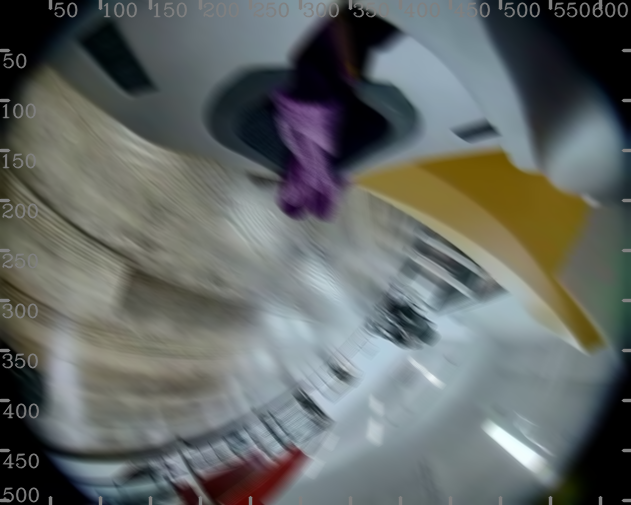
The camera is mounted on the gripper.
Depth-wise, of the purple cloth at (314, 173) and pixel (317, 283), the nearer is the purple cloth at (314, 173).
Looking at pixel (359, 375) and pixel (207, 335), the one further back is pixel (359, 375).
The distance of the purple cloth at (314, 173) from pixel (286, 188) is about 2 cm.
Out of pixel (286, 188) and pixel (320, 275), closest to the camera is pixel (286, 188).
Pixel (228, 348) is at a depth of 21 cm.
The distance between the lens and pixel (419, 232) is 115 cm.
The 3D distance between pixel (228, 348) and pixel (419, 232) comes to 149 cm.
